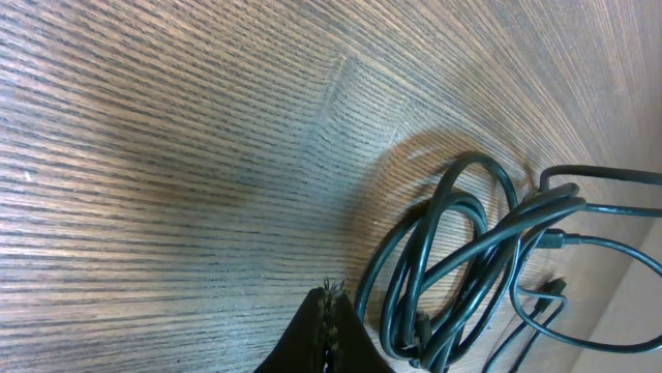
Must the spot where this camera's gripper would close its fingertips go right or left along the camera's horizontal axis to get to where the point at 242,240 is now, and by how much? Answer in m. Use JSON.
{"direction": "left", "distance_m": 0.028}

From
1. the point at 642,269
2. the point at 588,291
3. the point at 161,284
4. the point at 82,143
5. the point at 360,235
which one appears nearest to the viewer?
the point at 82,143

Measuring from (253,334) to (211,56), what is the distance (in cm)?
9.7

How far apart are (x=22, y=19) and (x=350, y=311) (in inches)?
3.45

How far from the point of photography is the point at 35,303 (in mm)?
79

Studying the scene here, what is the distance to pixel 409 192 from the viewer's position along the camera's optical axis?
0.15m

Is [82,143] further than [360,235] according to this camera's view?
No

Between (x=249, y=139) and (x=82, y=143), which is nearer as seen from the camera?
(x=82, y=143)

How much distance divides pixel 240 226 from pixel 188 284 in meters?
0.02

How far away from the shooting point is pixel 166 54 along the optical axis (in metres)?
0.08

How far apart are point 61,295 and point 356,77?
10.3 centimetres

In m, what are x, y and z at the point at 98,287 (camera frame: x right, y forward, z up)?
(-0.061, 0.087, -0.026)

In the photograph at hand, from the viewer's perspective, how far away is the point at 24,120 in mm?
67

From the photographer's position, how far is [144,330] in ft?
0.32

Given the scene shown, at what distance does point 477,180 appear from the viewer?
0.19 meters

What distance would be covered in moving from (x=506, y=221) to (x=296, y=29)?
0.11 metres

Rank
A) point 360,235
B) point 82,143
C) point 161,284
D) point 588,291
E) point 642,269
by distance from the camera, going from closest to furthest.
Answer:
point 82,143 → point 161,284 → point 360,235 → point 588,291 → point 642,269

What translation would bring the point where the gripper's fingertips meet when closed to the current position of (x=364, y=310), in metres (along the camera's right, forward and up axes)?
(0.016, 0.061, -0.023)

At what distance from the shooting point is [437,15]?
0.12m

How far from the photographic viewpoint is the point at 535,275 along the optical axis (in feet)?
1.06

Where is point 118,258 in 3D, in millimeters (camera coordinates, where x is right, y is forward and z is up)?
(-56, 87, -19)

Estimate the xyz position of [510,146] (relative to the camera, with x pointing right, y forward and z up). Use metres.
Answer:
(0.105, 0.196, 0.024)

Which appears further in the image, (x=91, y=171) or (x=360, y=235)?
(x=360, y=235)

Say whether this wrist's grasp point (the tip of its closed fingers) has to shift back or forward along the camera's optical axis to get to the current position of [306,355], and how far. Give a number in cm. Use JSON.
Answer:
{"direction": "back", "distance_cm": 3.6}

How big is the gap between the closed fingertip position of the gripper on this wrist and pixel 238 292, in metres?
0.04

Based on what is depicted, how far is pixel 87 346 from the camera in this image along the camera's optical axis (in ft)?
0.29

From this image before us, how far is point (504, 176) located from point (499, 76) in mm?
61
